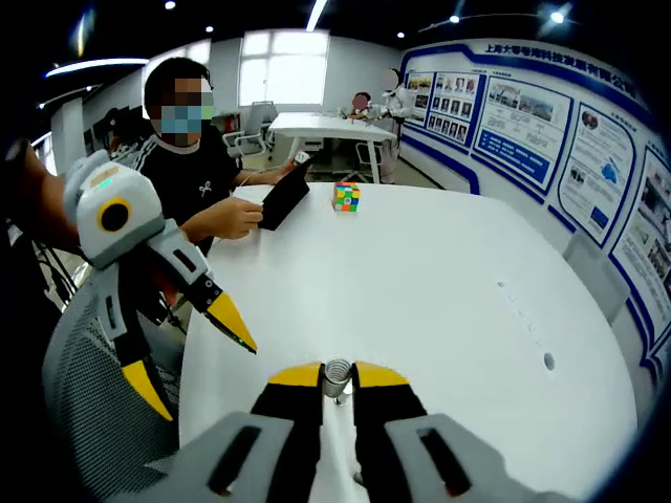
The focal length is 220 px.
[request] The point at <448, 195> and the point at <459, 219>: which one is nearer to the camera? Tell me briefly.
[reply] That would be the point at <459, 219>.
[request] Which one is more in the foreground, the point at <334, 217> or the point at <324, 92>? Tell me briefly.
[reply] The point at <334, 217> sits closer.
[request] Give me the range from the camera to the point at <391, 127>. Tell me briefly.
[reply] I'd say 215.0cm.
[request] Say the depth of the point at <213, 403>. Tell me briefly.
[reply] The depth is 18.3cm.
